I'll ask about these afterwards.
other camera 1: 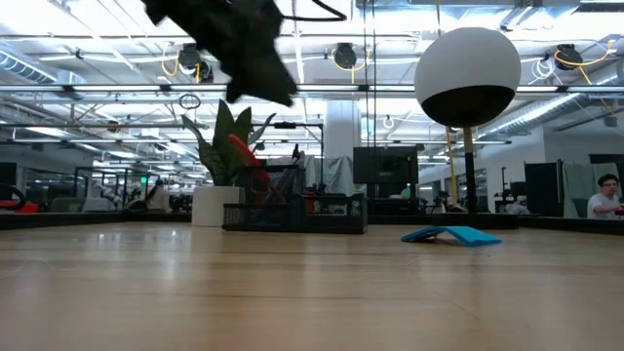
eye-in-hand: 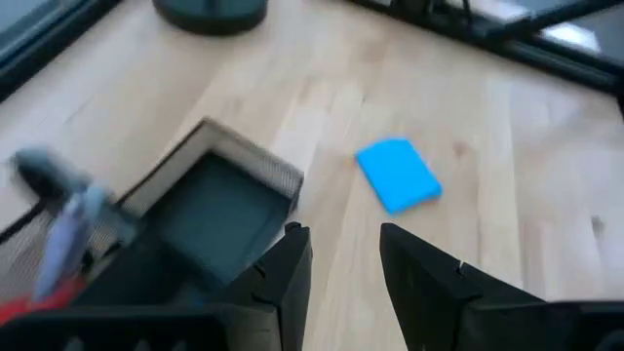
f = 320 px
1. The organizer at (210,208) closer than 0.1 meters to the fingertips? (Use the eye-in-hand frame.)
Nope
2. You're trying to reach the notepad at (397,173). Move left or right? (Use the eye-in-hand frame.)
Right
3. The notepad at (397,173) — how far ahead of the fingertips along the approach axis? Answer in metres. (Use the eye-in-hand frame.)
Approx. 0.223 meters
